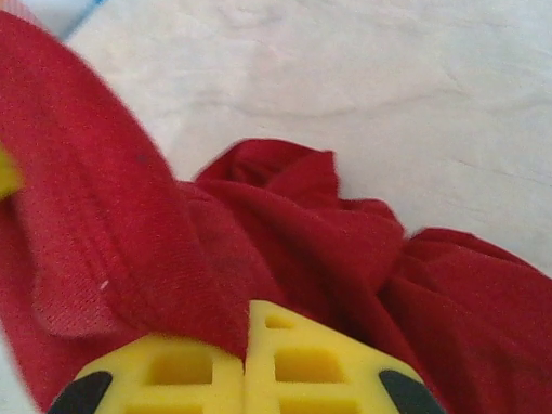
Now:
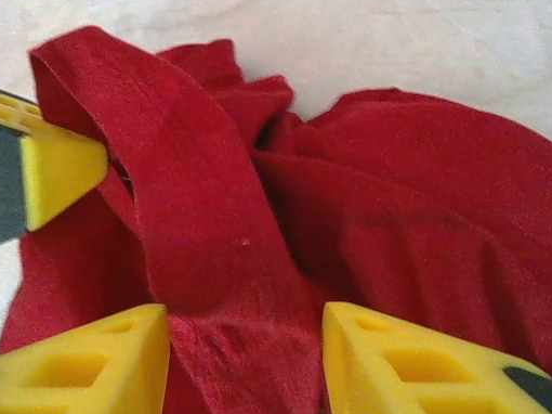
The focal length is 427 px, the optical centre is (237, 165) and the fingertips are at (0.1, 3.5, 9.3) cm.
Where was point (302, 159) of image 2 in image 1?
[416, 287]
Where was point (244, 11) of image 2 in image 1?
[331, 121]
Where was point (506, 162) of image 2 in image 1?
out of view
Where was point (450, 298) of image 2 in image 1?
out of view
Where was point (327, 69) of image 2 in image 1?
[405, 195]
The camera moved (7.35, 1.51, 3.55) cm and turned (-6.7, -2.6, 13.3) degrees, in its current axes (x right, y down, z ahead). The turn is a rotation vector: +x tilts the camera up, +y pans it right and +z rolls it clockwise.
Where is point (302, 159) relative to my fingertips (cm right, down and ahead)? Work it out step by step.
Same point in image 1: (416, 287)
Lens distortion: small
With the camera's turn undone = (416, 287) rotated by (6.7, 2.6, -13.3) degrees = (453, 191)
Shift in x = 453 - 302 = 151 px
Pixels from centre = 453 - 237 = 216 px
Depth = (focal length × move right - pixels from centre × move ahead) / shift = (427 × 7.35 - 216 × 3.55) / 151 = (3138.45 - 766.8) / 151 = 2371.65 / 151 = 15.7 cm
Right of the camera = (x - centre x) × depth / focal length = (302 - 237) × 15.7 / 427 = 2.4 cm
Down from the camera = (y - centre y) × depth / focal length = (159 - 165) × 15.7 / 427 = -0.2 cm
From the fingertips = (right, down, depth) - fingertips = (2.4, -0.2, 15.7) - (0.1, 3.5, 9.3) = (2.3, -3.7, 6.4) cm
Would closing now pinch that exact spot? no
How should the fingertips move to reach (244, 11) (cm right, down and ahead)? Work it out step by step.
Same point in image 1: (331, 121)
Lens distortion: small
With the camera's turn undone = (331, 121) rotated by (6.7, 2.6, -13.3) degrees = (335, 46)
Shift in x = 335 - 244 = 91 px
Pixels from centre = 335 - 237 = 98 px
Depth = (focal length × move right - pixels from centre × move ahead) / shift = (427 × 7.35 - 98 × 3.55) / 91 = (3138.45 - 347.9) / 91 = 2790.55 / 91 = 30.7 cm
Right of the camera = (x - centre x) × depth / focal length = (244 - 237) × 30.7 / 427 = 0.5 cm
Down from the camera = (y - centre y) × depth / focal length = (11 - 165) × 30.7 / 427 = -11.1 cm
From the fingertips = (right, down, depth) - fingertips = (0.5, -11.1, 30.7) - (0.1, 3.5, 9.3) = (0.4, -14.6, 21.4) cm
Would closing now pinch that exact spot? no
